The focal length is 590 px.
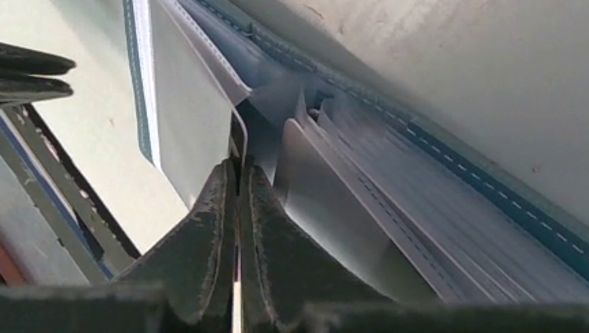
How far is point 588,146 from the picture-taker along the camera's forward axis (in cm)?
10.1

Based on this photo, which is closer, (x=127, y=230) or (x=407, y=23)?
(x=407, y=23)

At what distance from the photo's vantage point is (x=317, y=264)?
85mm

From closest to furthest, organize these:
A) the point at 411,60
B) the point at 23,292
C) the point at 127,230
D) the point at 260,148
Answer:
the point at 23,292
the point at 411,60
the point at 260,148
the point at 127,230

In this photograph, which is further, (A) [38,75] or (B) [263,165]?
(A) [38,75]

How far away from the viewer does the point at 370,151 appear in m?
0.122

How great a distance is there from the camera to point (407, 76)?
12.0cm

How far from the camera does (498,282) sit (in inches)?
4.24

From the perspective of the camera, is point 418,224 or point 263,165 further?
point 263,165

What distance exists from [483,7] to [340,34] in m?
0.034

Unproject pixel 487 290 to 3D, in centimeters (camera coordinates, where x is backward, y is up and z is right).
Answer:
(-10.7, -2.1, 3.3)

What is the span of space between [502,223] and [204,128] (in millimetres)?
80

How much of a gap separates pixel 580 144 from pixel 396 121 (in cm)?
3.5

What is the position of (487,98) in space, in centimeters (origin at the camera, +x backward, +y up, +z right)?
(-10.9, 1.3, 3.5)

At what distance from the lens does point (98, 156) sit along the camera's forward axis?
0.941 feet

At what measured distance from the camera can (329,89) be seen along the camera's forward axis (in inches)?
5.14

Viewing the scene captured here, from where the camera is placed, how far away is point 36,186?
40.1cm

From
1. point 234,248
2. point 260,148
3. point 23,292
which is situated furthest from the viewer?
point 260,148

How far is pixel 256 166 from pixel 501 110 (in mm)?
54

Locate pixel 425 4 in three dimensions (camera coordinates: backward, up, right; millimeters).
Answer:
(-107, 30, 24)

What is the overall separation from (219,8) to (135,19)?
37 millimetres

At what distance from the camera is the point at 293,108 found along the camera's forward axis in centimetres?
13.0

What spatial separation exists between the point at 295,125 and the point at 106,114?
148mm
